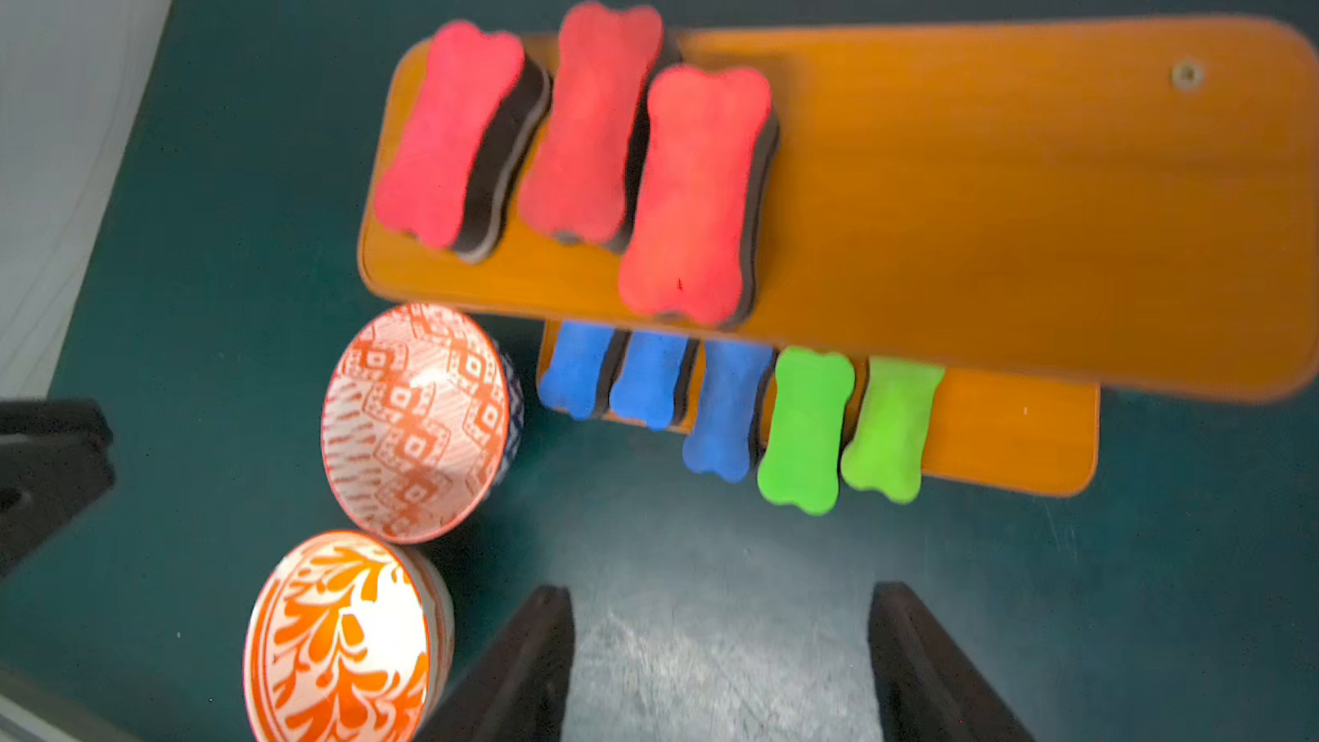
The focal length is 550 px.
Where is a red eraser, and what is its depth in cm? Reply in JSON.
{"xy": [686, 272], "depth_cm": 15.4}
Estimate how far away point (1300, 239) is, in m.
0.137
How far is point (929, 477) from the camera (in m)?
0.279
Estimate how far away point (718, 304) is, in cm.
15.0
